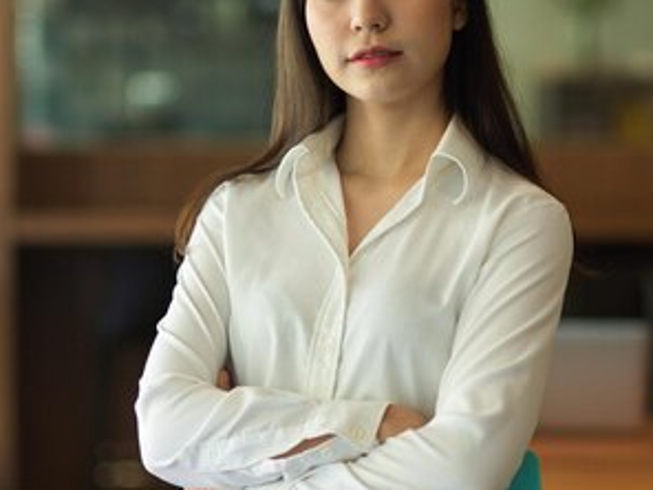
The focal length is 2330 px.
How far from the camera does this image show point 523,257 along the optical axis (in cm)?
212

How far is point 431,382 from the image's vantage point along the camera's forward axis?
2123mm

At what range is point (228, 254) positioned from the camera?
7.18ft

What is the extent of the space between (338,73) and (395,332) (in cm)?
26

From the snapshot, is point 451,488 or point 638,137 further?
point 638,137

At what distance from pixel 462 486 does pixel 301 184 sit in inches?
13.8

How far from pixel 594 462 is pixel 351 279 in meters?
2.58

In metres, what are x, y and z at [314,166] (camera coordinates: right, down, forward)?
(-0.01, -0.07, 2.22)

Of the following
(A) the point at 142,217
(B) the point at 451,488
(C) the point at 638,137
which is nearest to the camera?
(B) the point at 451,488

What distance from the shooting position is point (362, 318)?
2105 mm

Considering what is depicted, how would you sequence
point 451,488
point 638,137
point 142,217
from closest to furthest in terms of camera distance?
point 451,488
point 142,217
point 638,137

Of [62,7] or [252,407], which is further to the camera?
[62,7]

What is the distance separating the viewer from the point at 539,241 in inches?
83.9

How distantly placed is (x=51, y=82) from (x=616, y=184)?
239cm

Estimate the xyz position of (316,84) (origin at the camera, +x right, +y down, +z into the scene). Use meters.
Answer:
(-0.01, -0.16, 2.30)

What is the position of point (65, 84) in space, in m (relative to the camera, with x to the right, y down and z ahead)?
(-1.09, -0.67, 9.73)

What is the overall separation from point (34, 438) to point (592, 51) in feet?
12.4

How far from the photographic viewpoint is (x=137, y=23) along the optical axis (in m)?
10.4

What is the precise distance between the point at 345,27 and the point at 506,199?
0.73ft

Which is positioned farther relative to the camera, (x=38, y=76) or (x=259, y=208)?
(x=38, y=76)

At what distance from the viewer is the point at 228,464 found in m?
2.10

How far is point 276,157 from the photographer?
2.26m

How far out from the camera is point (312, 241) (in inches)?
85.1
